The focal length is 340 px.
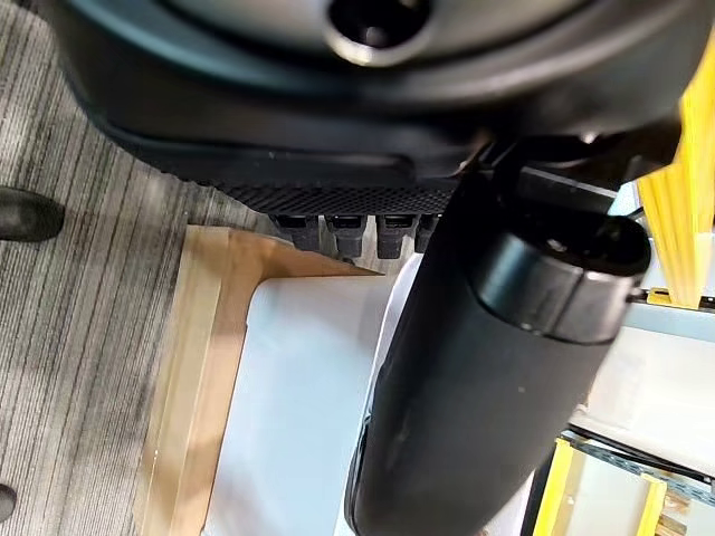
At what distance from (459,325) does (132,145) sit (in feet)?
0.21

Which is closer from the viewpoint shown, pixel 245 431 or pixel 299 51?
pixel 299 51

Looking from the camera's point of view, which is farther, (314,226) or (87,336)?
(87,336)

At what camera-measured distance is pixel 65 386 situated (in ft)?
1.64

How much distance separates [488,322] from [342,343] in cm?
28.3

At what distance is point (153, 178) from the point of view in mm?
528

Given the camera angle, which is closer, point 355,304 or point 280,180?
point 280,180

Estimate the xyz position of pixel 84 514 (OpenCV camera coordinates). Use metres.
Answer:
(-0.470, 0.372, 0.540)

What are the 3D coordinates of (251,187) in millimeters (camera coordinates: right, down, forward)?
(-32, -25, 87)

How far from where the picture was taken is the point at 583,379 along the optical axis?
6.8 centimetres

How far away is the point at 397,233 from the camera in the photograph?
17.1 centimetres

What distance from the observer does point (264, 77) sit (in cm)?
4.5

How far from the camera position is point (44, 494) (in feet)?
1.64

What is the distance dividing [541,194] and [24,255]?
0.63 meters

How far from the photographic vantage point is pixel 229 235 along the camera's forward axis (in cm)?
48.9

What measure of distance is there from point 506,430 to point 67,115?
0.64 meters

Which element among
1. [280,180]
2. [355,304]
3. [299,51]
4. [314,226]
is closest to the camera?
[299,51]

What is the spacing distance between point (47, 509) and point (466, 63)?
78.4 centimetres

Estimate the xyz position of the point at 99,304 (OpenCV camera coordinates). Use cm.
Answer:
(-41.6, 3.2, 51.2)

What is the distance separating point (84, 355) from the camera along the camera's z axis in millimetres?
510

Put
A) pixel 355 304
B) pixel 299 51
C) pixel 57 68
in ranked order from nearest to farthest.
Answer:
1. pixel 299 51
2. pixel 355 304
3. pixel 57 68

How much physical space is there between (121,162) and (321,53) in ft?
1.98

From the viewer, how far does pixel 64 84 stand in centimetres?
44.2
